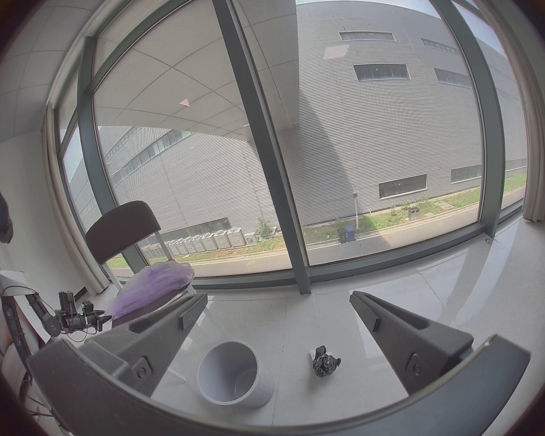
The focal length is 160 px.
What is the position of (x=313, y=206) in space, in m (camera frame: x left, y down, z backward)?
(-0.209, -0.059, -0.778)

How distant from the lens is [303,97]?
580 mm

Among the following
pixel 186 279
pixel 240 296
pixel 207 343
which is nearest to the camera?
pixel 186 279

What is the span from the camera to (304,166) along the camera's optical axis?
2.325ft

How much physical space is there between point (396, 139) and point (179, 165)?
3.807 ft

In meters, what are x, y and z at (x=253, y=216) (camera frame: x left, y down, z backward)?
(0.103, -0.010, -0.862)

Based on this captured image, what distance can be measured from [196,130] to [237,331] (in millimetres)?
1082

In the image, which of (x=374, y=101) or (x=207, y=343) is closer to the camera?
(x=374, y=101)

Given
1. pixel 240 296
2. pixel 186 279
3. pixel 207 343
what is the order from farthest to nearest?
pixel 240 296, pixel 207 343, pixel 186 279

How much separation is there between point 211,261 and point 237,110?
95.2 cm

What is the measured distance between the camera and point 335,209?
76.6 cm

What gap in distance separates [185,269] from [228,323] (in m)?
0.490

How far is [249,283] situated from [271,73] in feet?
3.787

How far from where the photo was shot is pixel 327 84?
0.536m

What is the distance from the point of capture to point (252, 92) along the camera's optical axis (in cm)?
48.8

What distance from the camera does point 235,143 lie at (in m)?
0.723

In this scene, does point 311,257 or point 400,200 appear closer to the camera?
point 400,200

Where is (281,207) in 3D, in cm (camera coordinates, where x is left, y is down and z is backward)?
(-3.5, -4.2, -65.0)

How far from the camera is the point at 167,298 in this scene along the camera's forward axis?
46.0 centimetres

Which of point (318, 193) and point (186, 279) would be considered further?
point (318, 193)

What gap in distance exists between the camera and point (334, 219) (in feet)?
2.580

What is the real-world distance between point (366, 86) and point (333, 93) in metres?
0.163

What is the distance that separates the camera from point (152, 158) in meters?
0.823
